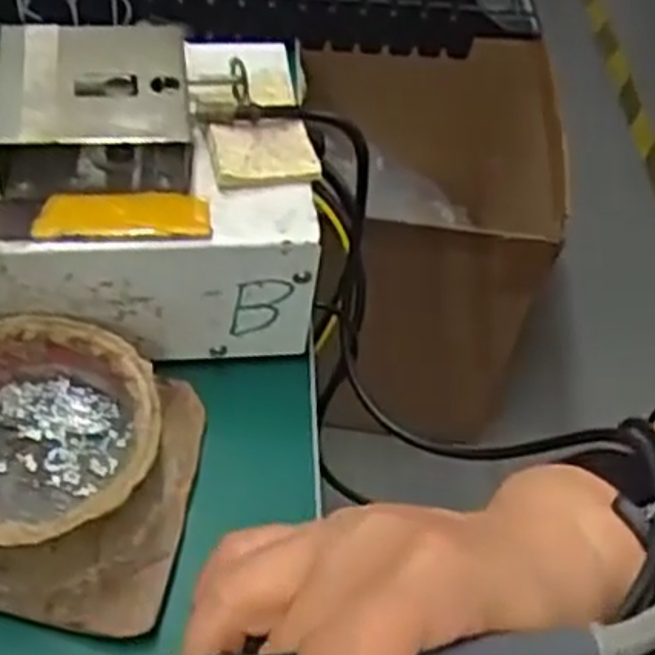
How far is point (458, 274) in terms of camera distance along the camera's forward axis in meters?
1.028

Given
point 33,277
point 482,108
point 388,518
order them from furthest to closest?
1. point 482,108
2. point 33,277
3. point 388,518

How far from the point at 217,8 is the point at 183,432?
0.241 m

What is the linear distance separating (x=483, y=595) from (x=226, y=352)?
5.67 inches

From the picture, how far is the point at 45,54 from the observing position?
1.124 feet

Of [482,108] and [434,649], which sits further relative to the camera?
[482,108]

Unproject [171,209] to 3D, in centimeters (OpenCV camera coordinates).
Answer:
(-5.3, -4.0, 33.5)

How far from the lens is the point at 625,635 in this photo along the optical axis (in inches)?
11.08

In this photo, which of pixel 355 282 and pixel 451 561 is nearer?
pixel 451 561

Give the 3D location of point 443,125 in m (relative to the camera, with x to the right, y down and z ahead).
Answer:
(0.171, -0.297, 1.463)

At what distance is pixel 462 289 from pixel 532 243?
0.087 meters

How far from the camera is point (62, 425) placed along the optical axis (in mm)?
351

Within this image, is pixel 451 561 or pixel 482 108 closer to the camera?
pixel 451 561

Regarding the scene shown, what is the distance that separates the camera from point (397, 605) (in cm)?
26.1

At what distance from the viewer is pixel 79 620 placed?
31.1 cm

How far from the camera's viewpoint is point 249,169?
34.6cm

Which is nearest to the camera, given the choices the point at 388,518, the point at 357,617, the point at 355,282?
the point at 357,617

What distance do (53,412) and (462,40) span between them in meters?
0.293

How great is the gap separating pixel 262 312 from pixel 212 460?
0.253 ft

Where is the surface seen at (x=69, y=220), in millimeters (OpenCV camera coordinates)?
(-85, -35, 325)

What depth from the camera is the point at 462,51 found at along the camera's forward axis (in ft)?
1.717

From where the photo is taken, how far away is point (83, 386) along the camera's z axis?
0.359 m

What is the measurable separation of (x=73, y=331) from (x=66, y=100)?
0.078 m
